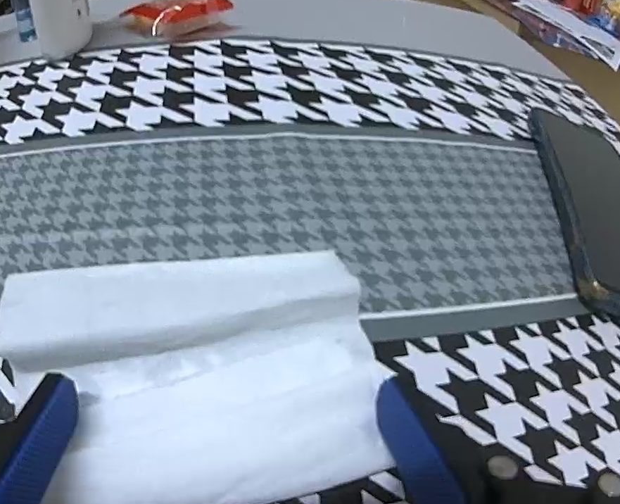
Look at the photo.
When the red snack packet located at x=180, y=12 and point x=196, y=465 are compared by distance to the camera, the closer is point x=196, y=465.
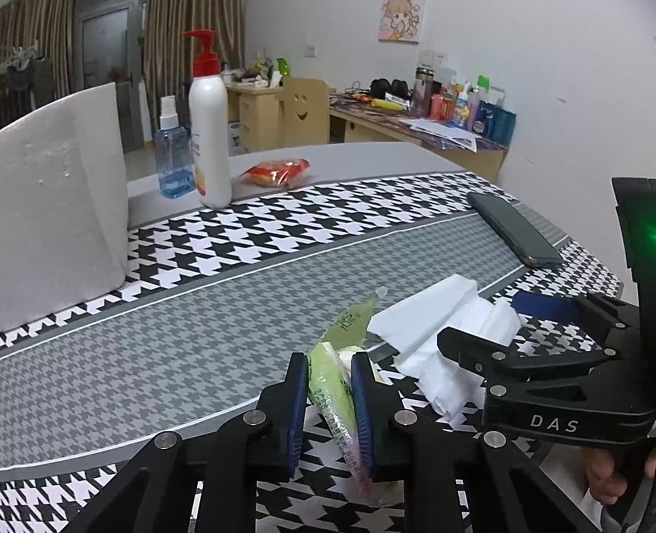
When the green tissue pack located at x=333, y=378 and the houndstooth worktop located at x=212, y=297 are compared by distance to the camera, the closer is the green tissue pack.
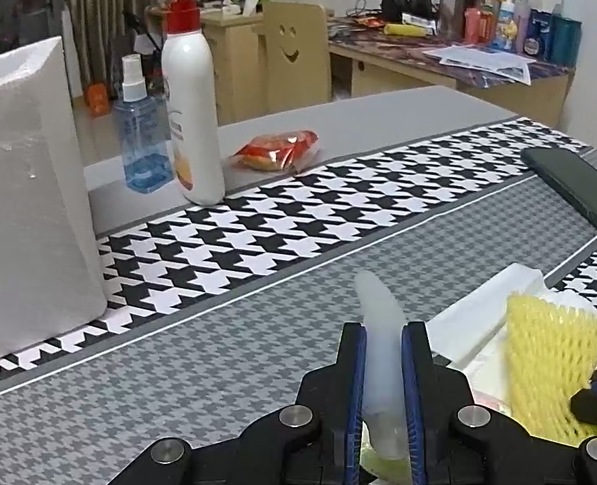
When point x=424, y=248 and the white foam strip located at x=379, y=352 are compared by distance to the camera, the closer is the white foam strip located at x=379, y=352.
